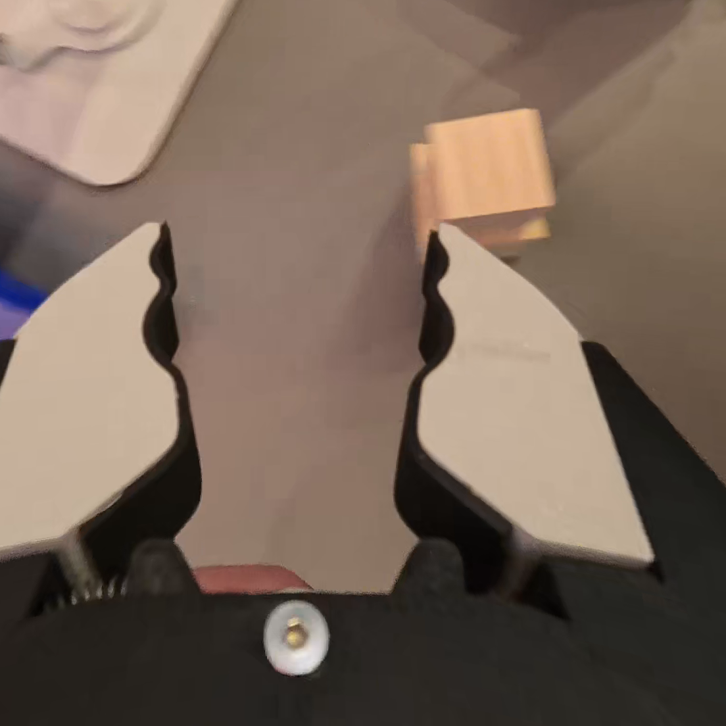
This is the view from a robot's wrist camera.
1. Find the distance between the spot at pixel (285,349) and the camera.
approx. 11.6 inches
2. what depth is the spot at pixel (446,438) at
approx. 3.0 inches
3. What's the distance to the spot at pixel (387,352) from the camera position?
approx. 11.5 inches
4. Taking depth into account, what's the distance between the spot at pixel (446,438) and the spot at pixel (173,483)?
approx. 1.5 inches
